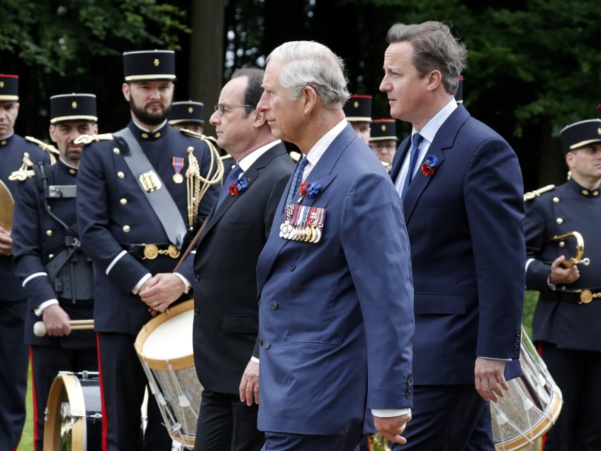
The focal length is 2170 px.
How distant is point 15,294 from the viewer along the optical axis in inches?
607

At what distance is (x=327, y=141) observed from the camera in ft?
25.1

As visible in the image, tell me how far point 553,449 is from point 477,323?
6.14 m

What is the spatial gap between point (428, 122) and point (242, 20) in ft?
100

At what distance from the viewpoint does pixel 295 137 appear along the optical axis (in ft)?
25.4

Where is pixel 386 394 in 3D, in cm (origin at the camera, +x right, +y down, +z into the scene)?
(27, 54, 694)

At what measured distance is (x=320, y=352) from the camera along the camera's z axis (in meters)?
7.22

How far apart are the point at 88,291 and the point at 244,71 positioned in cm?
420

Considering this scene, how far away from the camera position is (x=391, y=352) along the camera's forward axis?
6.94m

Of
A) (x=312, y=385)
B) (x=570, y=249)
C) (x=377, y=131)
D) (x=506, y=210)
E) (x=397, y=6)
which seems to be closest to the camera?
(x=312, y=385)

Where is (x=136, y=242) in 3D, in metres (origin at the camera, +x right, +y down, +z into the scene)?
(-0.95, 0.10, 12.55)

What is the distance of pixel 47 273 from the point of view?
558 inches

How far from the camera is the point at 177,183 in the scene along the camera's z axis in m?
12.9

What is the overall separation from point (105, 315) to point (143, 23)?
17940mm

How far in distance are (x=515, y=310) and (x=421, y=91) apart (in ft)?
3.53

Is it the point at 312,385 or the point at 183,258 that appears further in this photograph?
the point at 183,258

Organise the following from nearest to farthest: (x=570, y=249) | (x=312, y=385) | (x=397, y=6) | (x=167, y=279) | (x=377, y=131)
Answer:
(x=312, y=385) → (x=167, y=279) → (x=570, y=249) → (x=377, y=131) → (x=397, y=6)

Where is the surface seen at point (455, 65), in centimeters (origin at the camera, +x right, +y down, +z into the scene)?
(66, -68, 924)

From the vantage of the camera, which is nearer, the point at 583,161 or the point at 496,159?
the point at 496,159

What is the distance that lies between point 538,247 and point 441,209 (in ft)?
21.5

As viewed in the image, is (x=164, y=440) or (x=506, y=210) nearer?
(x=506, y=210)

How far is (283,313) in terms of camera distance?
7473 millimetres

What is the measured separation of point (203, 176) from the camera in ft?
43.1
